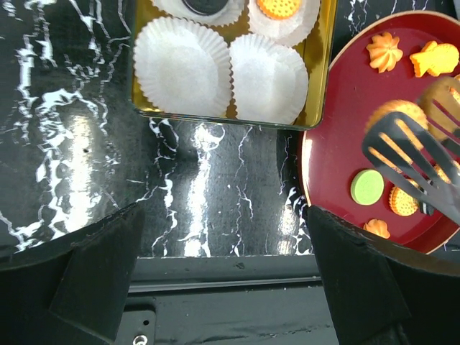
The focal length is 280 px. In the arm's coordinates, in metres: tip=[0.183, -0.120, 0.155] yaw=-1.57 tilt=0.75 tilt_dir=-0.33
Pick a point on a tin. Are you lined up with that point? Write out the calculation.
Tin: at (325, 65)
Where the gripper would land if it went straight down: (186, 171)
Offset right in the image ~ 0.120 m
Offset up in the image ~ 0.103 m
Image right, in the arm's axes = (cos(yaw), sin(yaw)) = (cos(-1.57), sin(-1.57)) = (0.001, -1.000)
Image up, in the arm's axes = (-sin(yaw), cos(yaw)) = (1.000, 0.001)
Move = offset right * image right + offset up * image up = 0.120 * (0.001, -1.000) + 0.103 * (1.000, 0.001) = (0.103, -0.120) m
Goal = tip + move = (0.183, -0.120) + (0.103, -0.120) = (0.286, -0.240) m
Length of the move = sqrt(0.103**2 + (-0.120)**2) = 0.158 m
Lined up (within 0.02 m)? 0.158 >= 0.02, so no
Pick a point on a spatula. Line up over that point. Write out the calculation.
Spatula: at (384, 128)
Where the gripper would land if it went straight down: (186, 171)
Offset right in the image ~ 0.107 m
Offset up in the image ~ 0.045 m
Image right, in the arm's axes = (cos(yaw), sin(yaw)) = (cos(-1.57), sin(-1.57)) = (0.001, -1.000)
Image up, in the arm's axes = (-sin(yaw), cos(yaw)) = (1.000, 0.001)
Move = offset right * image right + offset up * image up = 0.107 * (0.001, -1.000) + 0.045 * (1.000, 0.001) = (0.045, -0.107) m
Goal = tip + move = (0.183, -0.120) + (0.045, -0.107) = (0.228, -0.227) m
Length of the move = sqrt(0.045**2 + (-0.107)**2) = 0.116 m
Lined up before the move (within 0.02 m)? 0.116 >= 0.02, so no
